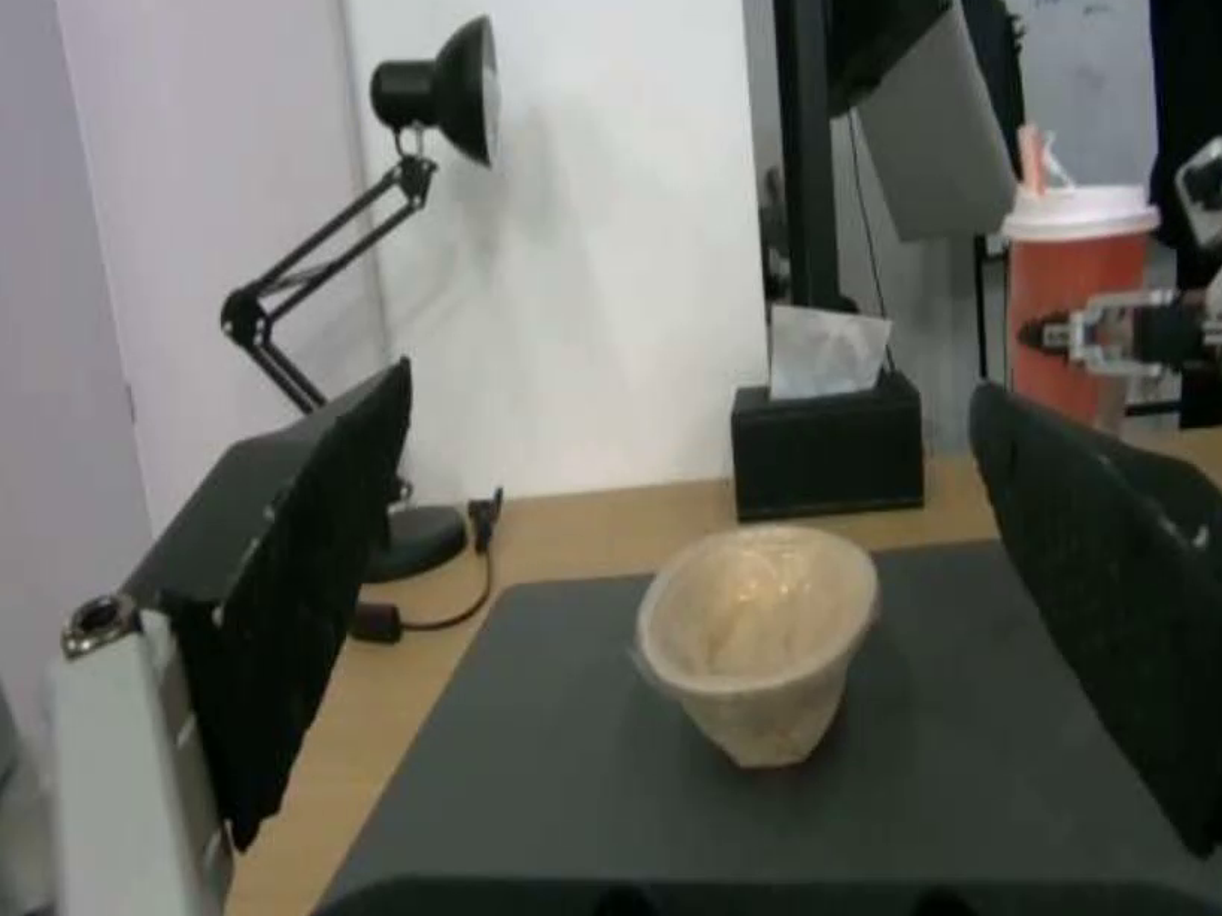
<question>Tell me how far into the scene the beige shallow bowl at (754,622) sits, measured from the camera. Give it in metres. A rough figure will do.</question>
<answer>~0.54m</answer>
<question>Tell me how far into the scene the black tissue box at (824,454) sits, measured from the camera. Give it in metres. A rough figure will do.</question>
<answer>~0.78m</answer>
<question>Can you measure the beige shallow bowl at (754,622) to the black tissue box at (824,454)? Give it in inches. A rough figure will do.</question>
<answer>~11in</answer>
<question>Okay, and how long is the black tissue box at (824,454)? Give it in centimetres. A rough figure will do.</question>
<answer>~19cm</answer>
